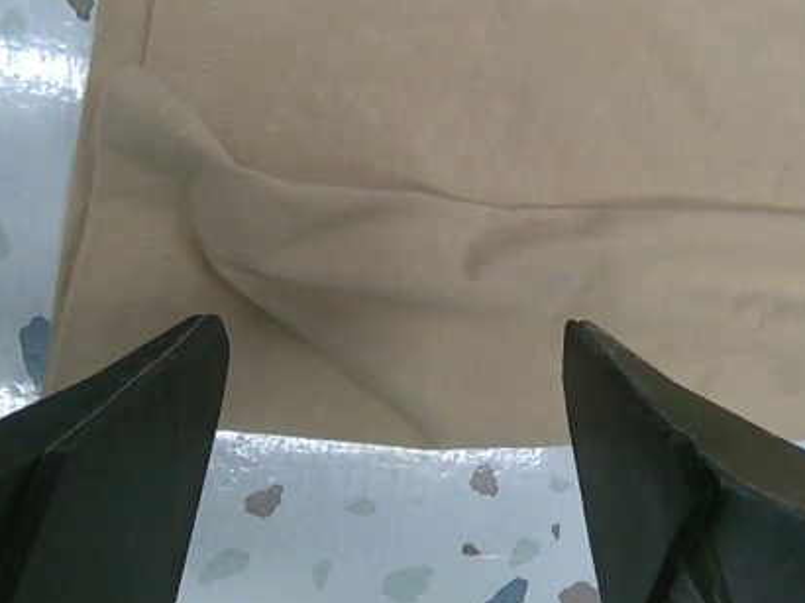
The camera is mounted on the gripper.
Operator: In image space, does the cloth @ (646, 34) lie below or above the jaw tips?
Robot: above
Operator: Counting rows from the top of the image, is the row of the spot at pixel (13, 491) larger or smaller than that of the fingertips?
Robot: larger
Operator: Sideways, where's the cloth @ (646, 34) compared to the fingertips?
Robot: 0.077 m right
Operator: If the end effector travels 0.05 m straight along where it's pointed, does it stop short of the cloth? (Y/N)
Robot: Y
